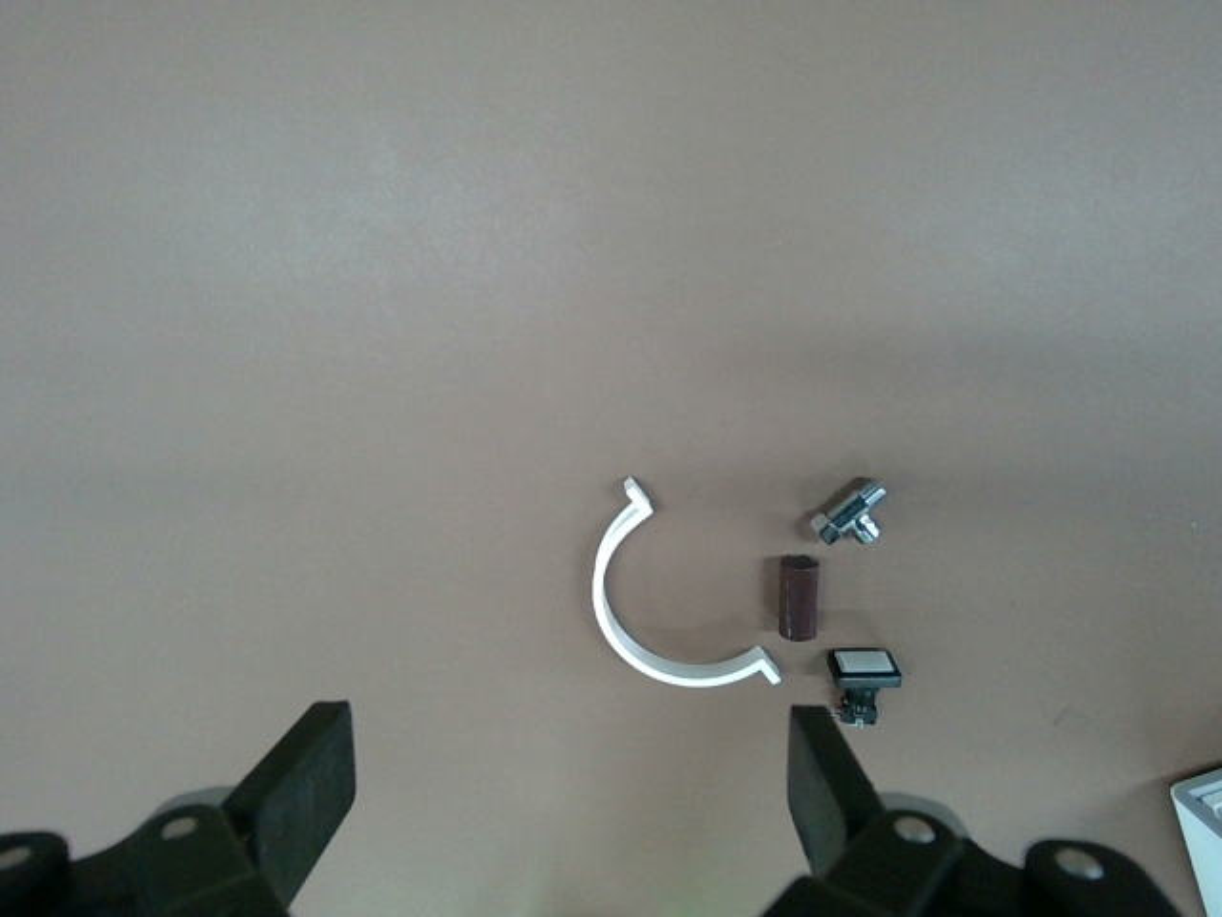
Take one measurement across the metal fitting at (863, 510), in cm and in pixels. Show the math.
Physical size ≈ 5.6 cm
Edges: (828, 543), (885, 492)
Apparent size = √((885 - 828)² + (543 - 492)²) = 76 px
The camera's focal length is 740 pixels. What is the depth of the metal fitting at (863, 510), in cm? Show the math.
Distance from the camera = focal length · physical size / apparent size = 740 · 5.6 / 76 = 54.5 cm
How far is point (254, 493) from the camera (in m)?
0.579
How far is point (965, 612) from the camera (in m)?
0.588
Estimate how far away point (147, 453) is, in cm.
57.3
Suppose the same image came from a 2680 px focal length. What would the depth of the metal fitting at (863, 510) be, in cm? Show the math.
Distance from the camera = focal length · physical size / apparent size = 2680 · 5.6 / 76 = 197.5 cm
